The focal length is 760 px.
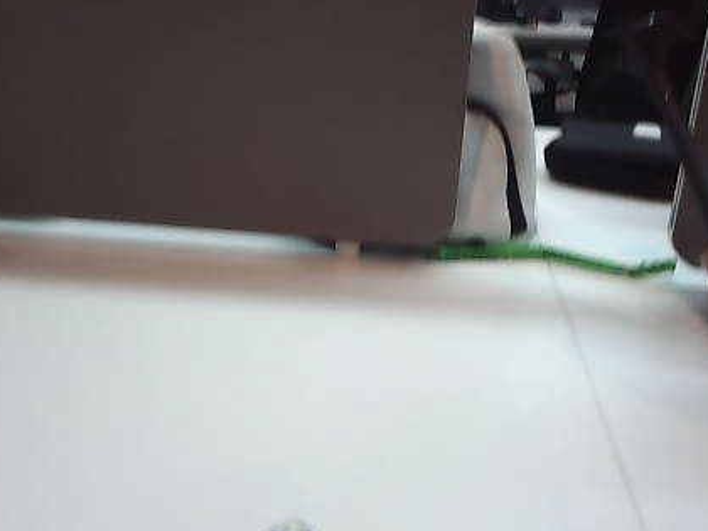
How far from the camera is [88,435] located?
0.472 m

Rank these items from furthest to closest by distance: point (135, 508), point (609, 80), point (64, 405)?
1. point (609, 80)
2. point (64, 405)
3. point (135, 508)

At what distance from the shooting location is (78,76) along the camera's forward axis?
69.5 centimetres

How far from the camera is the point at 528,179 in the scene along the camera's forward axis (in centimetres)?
80.0

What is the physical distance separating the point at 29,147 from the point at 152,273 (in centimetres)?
17.3

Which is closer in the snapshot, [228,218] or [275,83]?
[275,83]

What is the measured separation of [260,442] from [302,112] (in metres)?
0.328

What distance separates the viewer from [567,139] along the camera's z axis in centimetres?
109.8

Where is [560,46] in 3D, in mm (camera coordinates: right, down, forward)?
(981, -1042, 3604)

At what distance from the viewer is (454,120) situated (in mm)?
682

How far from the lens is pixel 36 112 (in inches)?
28.04

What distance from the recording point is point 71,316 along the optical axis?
24.23 inches

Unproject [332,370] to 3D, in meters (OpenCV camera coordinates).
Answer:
(-0.015, 0.075, 0.557)

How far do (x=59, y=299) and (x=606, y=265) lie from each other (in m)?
0.510

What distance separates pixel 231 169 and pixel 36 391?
0.931ft

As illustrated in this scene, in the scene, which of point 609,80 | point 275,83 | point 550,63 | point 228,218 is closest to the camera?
point 275,83

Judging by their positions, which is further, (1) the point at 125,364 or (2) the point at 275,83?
(2) the point at 275,83

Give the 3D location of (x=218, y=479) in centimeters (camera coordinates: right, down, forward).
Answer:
(-7.7, 12.1, 44.1)

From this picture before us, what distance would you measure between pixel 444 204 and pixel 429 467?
1.030 feet

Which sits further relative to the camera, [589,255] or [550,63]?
[550,63]

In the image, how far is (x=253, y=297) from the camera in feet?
2.173

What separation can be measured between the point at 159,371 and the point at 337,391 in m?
0.127

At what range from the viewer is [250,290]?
0.677 meters
